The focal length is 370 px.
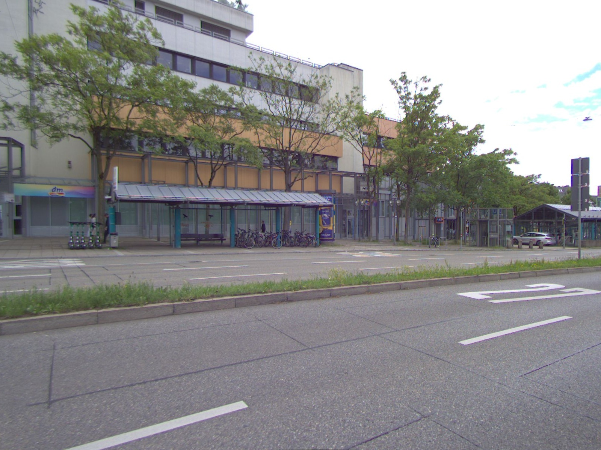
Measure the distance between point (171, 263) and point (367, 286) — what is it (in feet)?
28.2

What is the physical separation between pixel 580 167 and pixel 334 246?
1456 cm

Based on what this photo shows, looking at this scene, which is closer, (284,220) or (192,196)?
(192,196)

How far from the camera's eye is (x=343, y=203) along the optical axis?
4111cm

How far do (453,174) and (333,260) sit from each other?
27649mm

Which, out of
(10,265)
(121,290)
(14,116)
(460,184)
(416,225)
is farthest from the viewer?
(416,225)

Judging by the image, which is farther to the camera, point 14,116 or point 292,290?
point 14,116

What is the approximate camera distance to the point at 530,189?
49.0 metres

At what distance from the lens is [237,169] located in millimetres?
33983

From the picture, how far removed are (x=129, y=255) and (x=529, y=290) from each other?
609 inches

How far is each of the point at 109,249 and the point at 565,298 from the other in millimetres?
18081

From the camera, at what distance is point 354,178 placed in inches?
1514

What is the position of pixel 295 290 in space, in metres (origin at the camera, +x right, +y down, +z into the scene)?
(-0.09, 1.17, 6.87)

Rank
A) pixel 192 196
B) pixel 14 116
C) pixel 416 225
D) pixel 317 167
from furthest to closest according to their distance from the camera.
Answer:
pixel 416 225
pixel 317 167
pixel 14 116
pixel 192 196

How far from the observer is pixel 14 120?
25670 millimetres

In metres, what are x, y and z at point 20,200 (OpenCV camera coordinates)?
(-18.31, -1.54, 25.21)

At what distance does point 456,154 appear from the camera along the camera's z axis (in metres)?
37.9

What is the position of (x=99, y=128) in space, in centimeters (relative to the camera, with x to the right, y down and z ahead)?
(-1239, -573, 2356)

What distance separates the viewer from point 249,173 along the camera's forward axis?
34623 mm

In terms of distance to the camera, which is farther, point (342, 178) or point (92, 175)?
point (342, 178)

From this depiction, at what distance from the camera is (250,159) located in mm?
23820

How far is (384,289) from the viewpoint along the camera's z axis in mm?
7884

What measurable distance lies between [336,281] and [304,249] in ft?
49.7
